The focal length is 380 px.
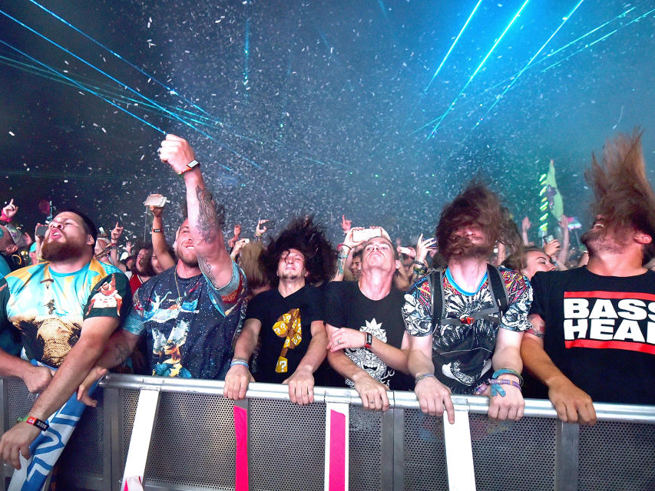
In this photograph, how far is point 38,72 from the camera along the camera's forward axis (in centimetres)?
768

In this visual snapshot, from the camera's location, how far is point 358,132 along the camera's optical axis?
916 centimetres

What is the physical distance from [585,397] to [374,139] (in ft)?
27.9

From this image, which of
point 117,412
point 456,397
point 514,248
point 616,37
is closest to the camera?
point 456,397

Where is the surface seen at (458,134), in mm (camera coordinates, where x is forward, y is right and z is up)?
(9424, 3238, 2750)

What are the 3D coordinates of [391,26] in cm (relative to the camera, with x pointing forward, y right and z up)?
(806, 135, 463)

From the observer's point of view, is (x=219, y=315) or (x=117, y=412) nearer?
(x=117, y=412)

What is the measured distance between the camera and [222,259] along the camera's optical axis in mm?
1932

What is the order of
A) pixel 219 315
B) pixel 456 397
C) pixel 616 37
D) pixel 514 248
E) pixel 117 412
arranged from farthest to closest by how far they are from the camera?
pixel 616 37 → pixel 514 248 → pixel 219 315 → pixel 117 412 → pixel 456 397

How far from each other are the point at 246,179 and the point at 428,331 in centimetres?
816

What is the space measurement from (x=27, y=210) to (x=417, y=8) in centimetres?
936

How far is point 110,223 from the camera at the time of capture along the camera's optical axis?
30.5 feet

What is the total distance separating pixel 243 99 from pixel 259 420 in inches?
337

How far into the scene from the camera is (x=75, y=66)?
7.85 metres

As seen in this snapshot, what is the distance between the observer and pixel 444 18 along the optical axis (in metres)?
7.79

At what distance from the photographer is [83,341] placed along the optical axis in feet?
5.71

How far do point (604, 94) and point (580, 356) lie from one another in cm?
897

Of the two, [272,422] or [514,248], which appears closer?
[272,422]

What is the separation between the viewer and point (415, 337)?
175 cm

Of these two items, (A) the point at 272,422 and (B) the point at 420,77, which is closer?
(A) the point at 272,422

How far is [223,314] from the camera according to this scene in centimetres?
206

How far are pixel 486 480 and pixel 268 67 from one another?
8.59m

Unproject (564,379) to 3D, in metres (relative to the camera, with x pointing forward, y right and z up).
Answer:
(1.46, 0.92, -0.52)
